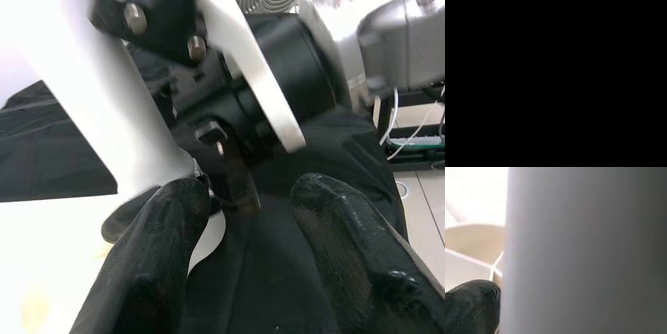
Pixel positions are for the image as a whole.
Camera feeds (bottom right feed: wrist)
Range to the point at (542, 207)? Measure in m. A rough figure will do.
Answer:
Roughly 0.05 meters.
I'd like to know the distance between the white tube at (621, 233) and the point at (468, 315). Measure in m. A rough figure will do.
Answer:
0.04 meters
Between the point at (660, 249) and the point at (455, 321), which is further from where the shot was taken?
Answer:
That would be the point at (455, 321).
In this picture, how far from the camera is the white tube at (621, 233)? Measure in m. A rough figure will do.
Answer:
Around 0.04 meters.
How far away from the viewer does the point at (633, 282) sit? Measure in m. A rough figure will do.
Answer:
0.05 meters or so.
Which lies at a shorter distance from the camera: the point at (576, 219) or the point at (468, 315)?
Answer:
The closer one is the point at (576, 219).
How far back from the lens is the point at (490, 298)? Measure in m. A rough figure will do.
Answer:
Looks like 0.08 meters.
